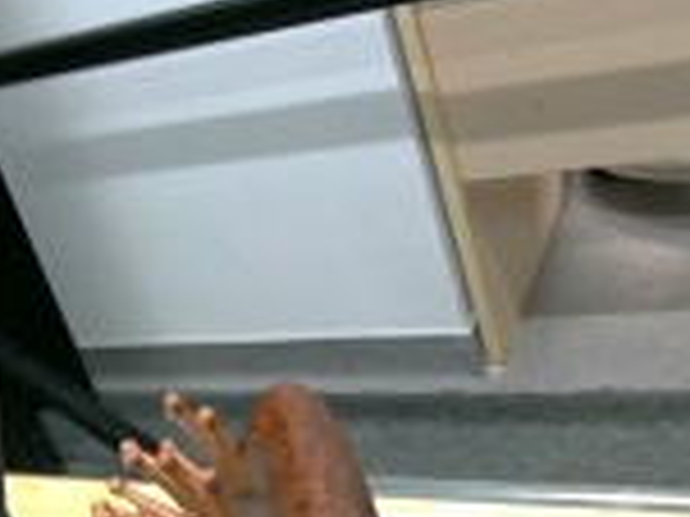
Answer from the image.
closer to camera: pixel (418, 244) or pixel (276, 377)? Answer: Measured from the camera, the closer of pixel (418, 244) and pixel (276, 377) is pixel (418, 244).
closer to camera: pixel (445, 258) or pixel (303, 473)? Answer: Measured from the camera, the closer of pixel (445, 258) and pixel (303, 473) is pixel (303, 473).
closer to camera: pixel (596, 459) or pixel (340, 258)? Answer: Measured from the camera, the closer of pixel (596, 459) and pixel (340, 258) is pixel (596, 459).
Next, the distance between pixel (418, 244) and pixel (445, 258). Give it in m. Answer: Pixel (445, 258) lies at a distance from pixel (418, 244) of about 0.05 m.
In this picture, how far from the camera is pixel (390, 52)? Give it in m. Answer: The distance between the camera and pixel (390, 52) comes out to 1.38 m.
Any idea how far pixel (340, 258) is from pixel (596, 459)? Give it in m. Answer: The straight-line distance between pixel (340, 258) and pixel (596, 459) is 0.49 m.
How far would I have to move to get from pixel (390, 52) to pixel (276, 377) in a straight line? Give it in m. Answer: Measured point to point, pixel (390, 52) and pixel (276, 377) are 0.64 m apart.
